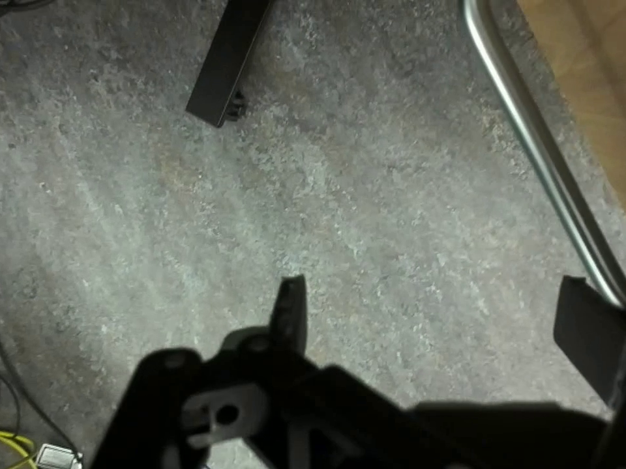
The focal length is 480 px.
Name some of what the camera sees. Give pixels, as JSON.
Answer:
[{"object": "handle", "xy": [540, 154]}]

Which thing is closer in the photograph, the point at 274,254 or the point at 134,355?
the point at 274,254

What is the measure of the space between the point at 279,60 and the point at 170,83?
0.230m

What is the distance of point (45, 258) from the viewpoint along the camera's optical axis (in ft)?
3.729

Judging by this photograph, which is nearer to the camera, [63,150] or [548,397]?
[548,397]

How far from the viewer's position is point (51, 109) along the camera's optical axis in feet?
3.425

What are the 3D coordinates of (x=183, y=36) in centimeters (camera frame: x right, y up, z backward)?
(-24.8, 38.1, -93.7)

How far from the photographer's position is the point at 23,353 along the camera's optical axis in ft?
3.990

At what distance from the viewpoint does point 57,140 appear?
1058mm

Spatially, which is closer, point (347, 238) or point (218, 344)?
point (347, 238)

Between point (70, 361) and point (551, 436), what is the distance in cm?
129.8

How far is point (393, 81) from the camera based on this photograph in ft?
2.831

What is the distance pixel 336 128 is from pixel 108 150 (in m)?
0.491

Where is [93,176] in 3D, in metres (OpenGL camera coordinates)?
(-0.470, 0.124, -1.057)

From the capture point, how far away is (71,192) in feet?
3.544

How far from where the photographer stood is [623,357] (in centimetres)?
12.0

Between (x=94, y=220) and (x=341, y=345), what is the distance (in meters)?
0.608

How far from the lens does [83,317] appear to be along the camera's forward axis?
1151 mm
